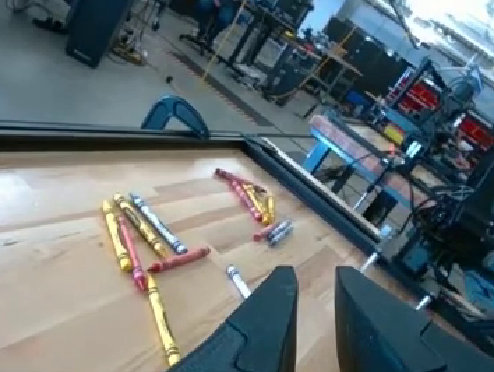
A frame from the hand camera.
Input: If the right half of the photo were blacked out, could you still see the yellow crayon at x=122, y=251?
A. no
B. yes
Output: B. yes
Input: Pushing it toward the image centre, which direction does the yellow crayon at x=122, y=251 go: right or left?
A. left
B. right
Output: B. right
